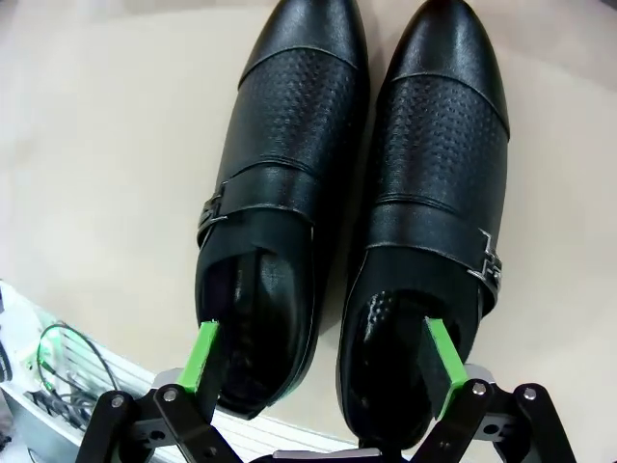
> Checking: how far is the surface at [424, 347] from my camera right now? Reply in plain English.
Approximately 5.0 inches.
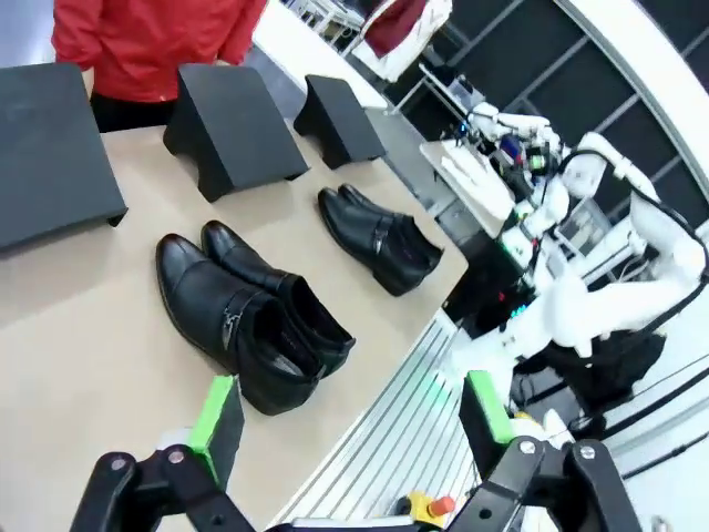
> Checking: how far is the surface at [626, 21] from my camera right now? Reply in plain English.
Approximately 110.3 inches.
